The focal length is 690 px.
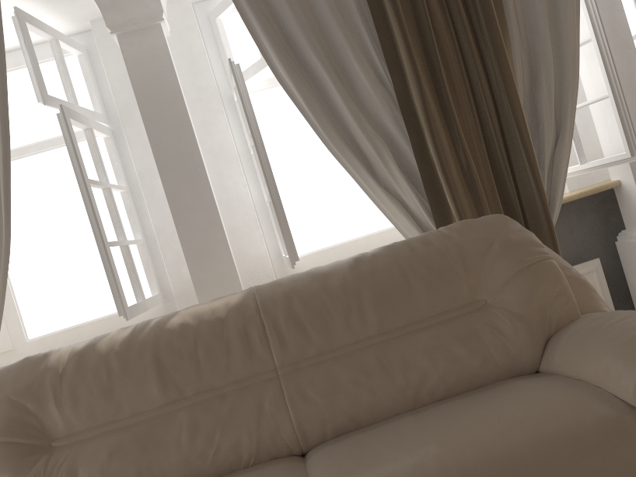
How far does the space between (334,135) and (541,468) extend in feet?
5.43

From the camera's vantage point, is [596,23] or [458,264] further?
[596,23]

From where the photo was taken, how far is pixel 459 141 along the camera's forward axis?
8.82ft

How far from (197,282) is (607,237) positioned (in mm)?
2150

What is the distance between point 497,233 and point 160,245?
1847mm

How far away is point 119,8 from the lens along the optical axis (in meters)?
3.00

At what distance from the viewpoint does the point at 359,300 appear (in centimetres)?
201

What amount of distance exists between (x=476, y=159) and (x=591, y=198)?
1.18 m

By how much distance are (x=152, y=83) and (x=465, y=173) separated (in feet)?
4.66

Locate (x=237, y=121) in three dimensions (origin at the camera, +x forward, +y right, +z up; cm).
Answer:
(355, -41, 60)

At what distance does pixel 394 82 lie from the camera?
2.71 meters

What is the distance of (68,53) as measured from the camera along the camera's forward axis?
347 cm

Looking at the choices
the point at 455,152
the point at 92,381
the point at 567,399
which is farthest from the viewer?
the point at 455,152

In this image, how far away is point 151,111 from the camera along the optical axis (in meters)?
3.04

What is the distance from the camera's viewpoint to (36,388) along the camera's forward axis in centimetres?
195

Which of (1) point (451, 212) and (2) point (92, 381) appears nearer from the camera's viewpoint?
(2) point (92, 381)

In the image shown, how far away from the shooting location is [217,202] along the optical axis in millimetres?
3248

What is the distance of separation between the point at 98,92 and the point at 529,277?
2.41 m

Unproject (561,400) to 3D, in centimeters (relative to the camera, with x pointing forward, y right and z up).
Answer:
(158, 56, -37)

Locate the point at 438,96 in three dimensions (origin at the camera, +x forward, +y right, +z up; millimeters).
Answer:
(2721, 477, 565)

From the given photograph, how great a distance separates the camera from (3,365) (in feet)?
11.2

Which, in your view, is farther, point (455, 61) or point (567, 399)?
point (455, 61)

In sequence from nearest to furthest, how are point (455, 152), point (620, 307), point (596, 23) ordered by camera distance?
point (455, 152)
point (596, 23)
point (620, 307)
